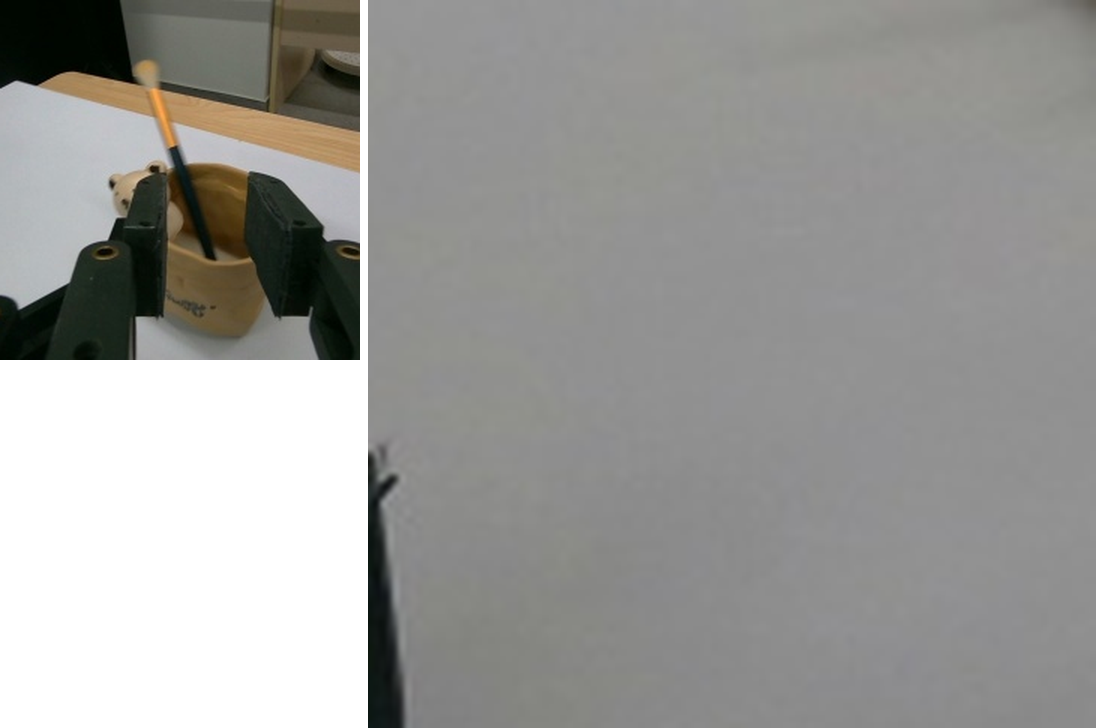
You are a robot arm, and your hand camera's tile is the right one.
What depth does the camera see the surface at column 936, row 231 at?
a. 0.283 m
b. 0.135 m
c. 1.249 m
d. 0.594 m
a

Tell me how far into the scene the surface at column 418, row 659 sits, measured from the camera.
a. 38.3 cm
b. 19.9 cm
b

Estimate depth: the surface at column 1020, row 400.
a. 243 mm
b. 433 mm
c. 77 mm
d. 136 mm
a

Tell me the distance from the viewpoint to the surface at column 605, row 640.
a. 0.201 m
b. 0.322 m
a

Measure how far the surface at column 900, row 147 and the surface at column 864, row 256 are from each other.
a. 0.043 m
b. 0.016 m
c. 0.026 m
a

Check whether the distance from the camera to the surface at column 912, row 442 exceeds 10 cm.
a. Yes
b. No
a

